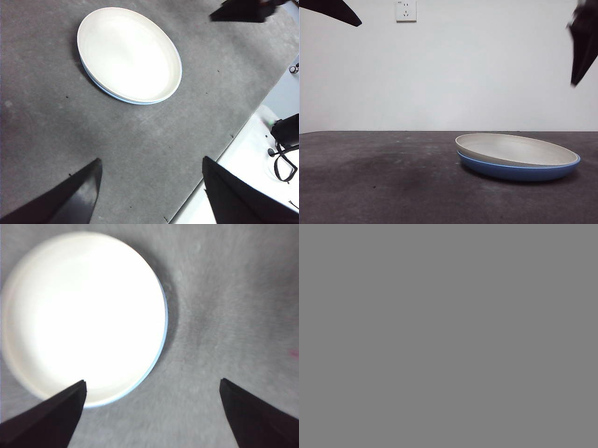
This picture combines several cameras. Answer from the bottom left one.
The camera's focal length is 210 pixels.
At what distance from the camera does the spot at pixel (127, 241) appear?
around 0.287 m
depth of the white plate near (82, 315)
around 0.275 m
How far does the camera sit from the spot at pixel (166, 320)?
around 0.238 m
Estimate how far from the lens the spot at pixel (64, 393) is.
around 0.102 m
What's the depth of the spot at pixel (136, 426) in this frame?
around 0.251 m
